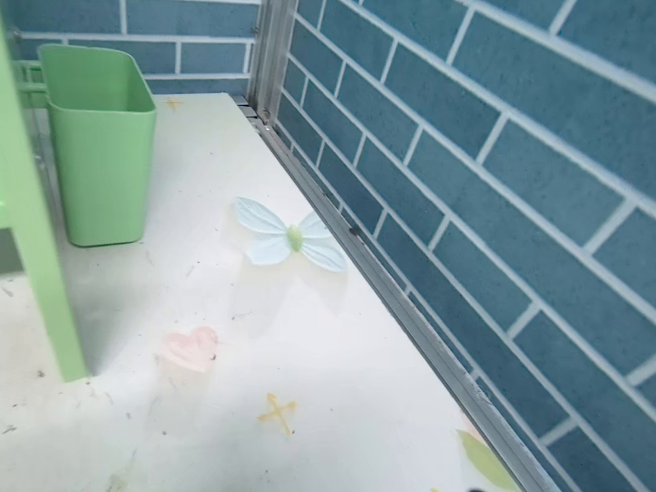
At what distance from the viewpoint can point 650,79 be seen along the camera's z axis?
0.848ft

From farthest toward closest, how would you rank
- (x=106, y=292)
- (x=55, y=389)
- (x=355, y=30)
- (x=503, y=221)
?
(x=355, y=30), (x=503, y=221), (x=106, y=292), (x=55, y=389)

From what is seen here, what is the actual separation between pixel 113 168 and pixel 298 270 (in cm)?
15.7

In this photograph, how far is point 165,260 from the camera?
0.971 ft

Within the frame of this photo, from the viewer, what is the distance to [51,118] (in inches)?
8.41

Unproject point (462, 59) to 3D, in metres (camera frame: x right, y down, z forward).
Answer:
(0.095, -0.127, 0.341)

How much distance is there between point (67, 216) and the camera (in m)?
0.254

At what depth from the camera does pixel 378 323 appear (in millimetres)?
319

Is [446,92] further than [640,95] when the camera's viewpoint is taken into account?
Yes

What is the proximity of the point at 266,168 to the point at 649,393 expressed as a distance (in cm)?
33.0

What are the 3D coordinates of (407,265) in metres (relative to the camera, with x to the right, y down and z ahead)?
(0.072, 0.020, 0.420)

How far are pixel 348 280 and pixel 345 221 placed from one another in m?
0.143

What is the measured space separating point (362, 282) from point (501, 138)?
0.136 meters

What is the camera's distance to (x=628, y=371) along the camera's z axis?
0.932 ft

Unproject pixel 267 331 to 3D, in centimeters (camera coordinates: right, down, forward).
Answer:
(-4.2, 5.6, 28.0)

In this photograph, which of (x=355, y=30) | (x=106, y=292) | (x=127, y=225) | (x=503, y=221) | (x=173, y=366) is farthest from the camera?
(x=355, y=30)

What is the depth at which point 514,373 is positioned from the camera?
0.343 m

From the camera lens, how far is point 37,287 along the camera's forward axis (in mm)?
152

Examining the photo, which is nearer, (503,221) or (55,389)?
(55,389)

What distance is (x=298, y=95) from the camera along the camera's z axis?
1.750ft

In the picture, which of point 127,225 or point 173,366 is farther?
point 127,225

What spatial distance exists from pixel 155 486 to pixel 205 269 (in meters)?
0.149

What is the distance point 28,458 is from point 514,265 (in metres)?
0.334
